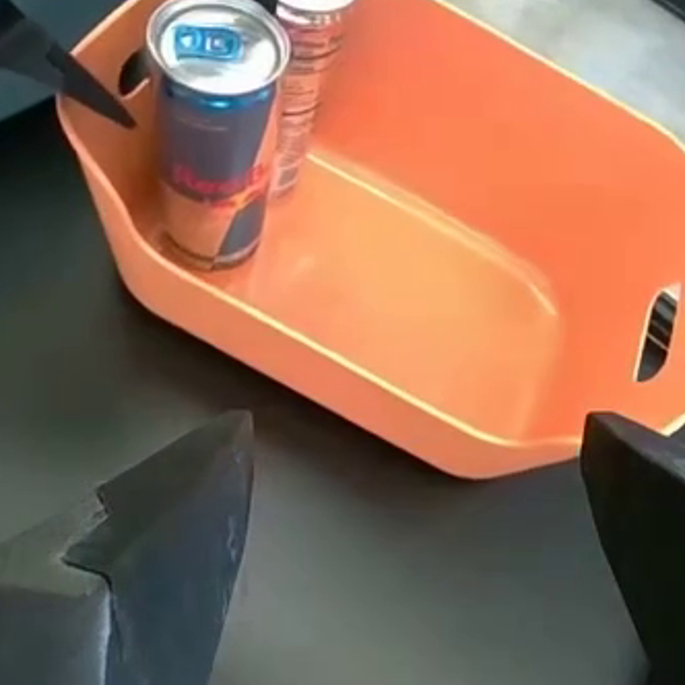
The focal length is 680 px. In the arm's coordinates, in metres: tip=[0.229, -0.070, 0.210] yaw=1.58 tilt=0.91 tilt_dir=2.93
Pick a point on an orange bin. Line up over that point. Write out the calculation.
Orange bin: pixel (510, 324)
Spot straight below the gripper: (245, 609)
Error right in the image ~ 0.145 m
Error up in the image ~ 0.164 m
Image right, in the arm's axes = (cos(yaw), sin(yaw)) = (cos(1.58), sin(1.58)) = (-0.009, 1.000)
Image up, in the arm's axes = (-sin(yaw), cos(yaw)) = (-1.000, -0.009)
Move = error right * image right + error up * image up = 0.145 * (-0.009, 1.000) + 0.164 * (-1.000, -0.009) = (-0.165, 0.144) m
Target = tip + move = (0.229, -0.070) + (-0.165, 0.144) = (0.064, 0.074) m
Distance to move = sqrt((-0.165)**2 + 0.144**2) = 0.219 m
Lined up before the move (within 0.02 m)? 0.219 >= 0.02, so no
